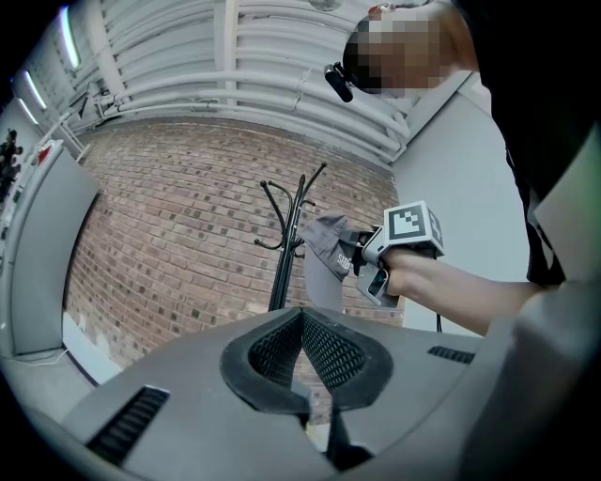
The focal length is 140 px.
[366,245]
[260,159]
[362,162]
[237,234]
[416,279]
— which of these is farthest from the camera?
[362,162]

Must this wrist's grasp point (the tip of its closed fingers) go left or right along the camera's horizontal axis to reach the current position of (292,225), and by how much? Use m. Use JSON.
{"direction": "left", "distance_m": 0.038}

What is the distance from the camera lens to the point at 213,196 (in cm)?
79.1

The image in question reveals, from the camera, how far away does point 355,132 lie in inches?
42.09

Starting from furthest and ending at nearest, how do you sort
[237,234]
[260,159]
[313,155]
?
[313,155] → [260,159] → [237,234]

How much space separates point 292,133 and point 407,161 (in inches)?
48.39

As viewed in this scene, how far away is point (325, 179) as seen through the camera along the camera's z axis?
3.455 ft

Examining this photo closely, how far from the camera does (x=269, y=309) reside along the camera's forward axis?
1.380 ft

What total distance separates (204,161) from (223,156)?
0.476 ft

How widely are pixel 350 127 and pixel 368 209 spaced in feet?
2.403

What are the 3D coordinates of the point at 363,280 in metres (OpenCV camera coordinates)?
(0.106, 0.069, 0.219)

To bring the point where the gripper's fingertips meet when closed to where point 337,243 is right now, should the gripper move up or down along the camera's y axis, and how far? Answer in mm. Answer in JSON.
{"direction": "up", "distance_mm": 42}

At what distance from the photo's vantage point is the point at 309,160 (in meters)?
1.090

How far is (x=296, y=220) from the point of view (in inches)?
21.94

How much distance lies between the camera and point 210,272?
66.0 cm

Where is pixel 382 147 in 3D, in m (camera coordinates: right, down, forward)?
(0.804, -0.897, 1.129)

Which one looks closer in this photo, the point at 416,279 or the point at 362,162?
the point at 416,279

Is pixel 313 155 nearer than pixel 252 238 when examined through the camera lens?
No

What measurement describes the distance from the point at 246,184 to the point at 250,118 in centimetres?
86.9

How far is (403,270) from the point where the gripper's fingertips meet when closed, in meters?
0.151

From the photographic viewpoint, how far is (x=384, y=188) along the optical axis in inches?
48.43

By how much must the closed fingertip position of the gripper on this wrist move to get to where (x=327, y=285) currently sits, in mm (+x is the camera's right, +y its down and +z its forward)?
(45, 38, 159)

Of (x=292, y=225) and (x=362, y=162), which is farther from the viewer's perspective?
(x=362, y=162)

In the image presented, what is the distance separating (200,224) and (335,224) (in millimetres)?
768

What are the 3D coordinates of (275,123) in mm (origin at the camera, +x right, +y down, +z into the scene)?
(-241, -1130, 1154)

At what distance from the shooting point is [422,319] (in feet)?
2.323

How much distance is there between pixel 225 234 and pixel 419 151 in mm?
1844
